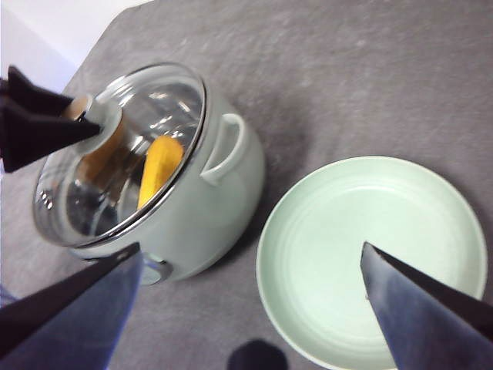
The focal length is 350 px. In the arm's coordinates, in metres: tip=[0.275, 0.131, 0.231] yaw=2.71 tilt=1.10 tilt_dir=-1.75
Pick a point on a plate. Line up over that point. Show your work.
Plate: pixel (387, 202)
Where the gripper would land: (366, 361)
Gap right in the image ≈ 0.050 m
Gap up in the image ≈ 0.136 m
Image right, in the arm's axes = (cos(yaw), sin(yaw)) = (cos(2.71), sin(2.71)) = (-0.908, 0.418)
Image up, in the arm's axes = (-sin(yaw), cos(yaw)) = (-0.418, -0.908)
Move = gap right × image right + gap up × image up = 0.050 × (-0.908, 0.418) + 0.136 × (-0.418, -0.908) = (-0.102, -0.103) m
Target = tip + move = (0.275, 0.131) + (-0.102, -0.103) = (0.173, 0.028) m
Length of the move = √((-0.102)² + (-0.103)²) = 0.145 m
Lined up already (within 0.02 m)? 0.145 ≥ 0.02, so no
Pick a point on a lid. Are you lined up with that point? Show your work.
Lid: pixel (88, 189)
Where the gripper would land: (366, 361)
Gap right in the image ≈ -0.285 m
Gap up in the image ≈ 0.203 m
Image right, in the arm's axes = (cos(yaw), sin(yaw)) = (cos(2.71), sin(2.71)) = (-0.908, 0.418)
Image up, in the arm's axes = (-sin(yaw), cos(yaw)) = (-0.418, -0.908)
Move = gap right × image right + gap up × image up = -0.285 × (-0.908, 0.418) + 0.203 × (-0.418, -0.908) = (0.174, -0.303) m
Target = tip + move = (0.275, 0.131) + (0.174, -0.303) = (0.449, -0.172) m
Length of the move = √(0.174² + (-0.303)²) = 0.349 m
Lined up (within 0.02 m)? 0.349 ≥ 0.02, so no
